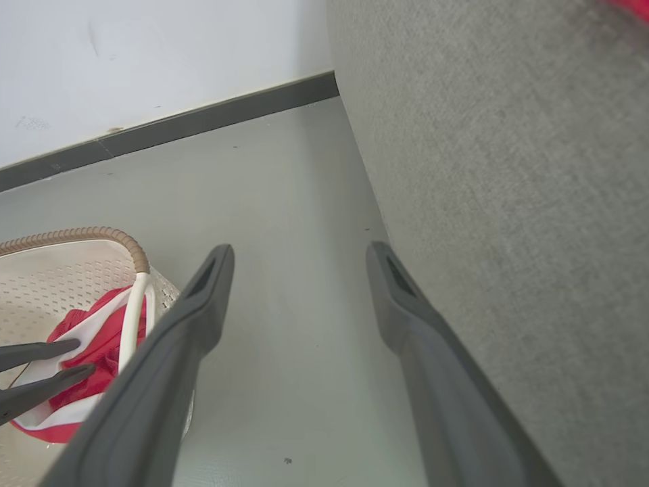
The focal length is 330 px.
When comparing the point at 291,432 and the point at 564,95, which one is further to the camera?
the point at 291,432

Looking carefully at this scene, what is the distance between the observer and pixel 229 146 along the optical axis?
502 mm

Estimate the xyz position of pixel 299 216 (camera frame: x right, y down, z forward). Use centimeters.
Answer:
(-3.2, -3.6, 43.5)

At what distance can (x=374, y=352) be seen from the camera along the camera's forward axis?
0.35m

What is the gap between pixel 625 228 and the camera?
8.4 cm

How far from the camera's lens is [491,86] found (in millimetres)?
115

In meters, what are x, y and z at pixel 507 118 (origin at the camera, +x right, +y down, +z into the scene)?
(0.057, -0.039, 0.110)

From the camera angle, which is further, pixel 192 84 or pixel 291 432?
pixel 192 84

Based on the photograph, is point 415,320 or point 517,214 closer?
point 415,320

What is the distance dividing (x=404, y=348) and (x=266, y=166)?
433 millimetres

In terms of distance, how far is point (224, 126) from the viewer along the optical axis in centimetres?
51.6

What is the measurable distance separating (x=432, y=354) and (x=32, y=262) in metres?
0.39

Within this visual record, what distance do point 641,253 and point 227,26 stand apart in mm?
445

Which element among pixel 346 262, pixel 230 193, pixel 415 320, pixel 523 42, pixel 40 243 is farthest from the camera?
pixel 230 193

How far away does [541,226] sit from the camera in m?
0.10

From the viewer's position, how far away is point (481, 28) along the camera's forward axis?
0.12 metres

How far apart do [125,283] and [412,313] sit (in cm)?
36.6

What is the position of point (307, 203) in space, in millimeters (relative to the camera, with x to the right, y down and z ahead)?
(-21, -53, 442)

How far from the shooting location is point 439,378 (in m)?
0.07

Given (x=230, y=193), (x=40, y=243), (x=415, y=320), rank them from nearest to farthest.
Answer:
(x=415, y=320), (x=40, y=243), (x=230, y=193)

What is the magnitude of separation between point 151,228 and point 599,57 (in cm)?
48.3

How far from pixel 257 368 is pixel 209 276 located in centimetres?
29.9

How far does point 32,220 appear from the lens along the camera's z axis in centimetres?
48.4
